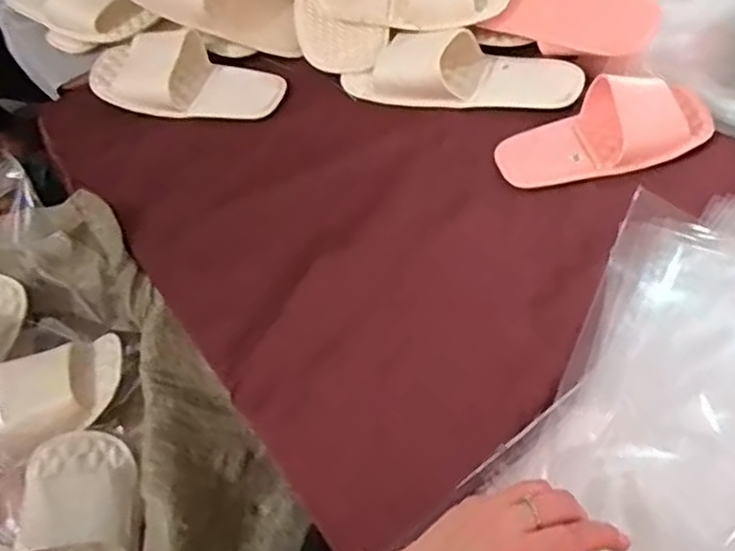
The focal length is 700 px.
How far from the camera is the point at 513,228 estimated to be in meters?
0.67

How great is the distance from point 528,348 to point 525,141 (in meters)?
0.26

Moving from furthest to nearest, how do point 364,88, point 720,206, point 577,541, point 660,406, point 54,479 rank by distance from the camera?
point 364,88, point 54,479, point 720,206, point 660,406, point 577,541

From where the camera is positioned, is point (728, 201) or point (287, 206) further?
point (287, 206)

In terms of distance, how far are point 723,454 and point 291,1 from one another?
28.97 inches

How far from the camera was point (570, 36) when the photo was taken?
0.81 meters

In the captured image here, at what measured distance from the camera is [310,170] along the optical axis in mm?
761

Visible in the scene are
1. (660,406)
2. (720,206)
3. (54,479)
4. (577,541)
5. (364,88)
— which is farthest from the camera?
(364,88)

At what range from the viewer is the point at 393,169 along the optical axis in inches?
29.71

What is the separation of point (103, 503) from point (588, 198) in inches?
21.01

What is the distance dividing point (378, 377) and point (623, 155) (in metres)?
0.34

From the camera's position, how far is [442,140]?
0.77 metres

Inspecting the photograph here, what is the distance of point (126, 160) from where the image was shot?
0.84 meters

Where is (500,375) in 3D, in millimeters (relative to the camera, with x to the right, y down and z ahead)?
(112, 82, 580)

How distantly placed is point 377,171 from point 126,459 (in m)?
0.38

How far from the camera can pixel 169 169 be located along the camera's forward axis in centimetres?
77.6

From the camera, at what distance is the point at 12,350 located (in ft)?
2.60

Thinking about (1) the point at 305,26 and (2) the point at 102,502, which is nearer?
(2) the point at 102,502

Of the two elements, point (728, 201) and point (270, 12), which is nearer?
point (728, 201)

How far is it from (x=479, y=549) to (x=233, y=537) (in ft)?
1.02

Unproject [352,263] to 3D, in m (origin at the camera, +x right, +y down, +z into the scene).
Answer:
(-0.012, -0.013, 0.674)

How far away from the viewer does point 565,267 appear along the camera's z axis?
24.46 inches

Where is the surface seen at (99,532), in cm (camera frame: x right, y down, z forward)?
(-23.2, 22.4, 66.7)
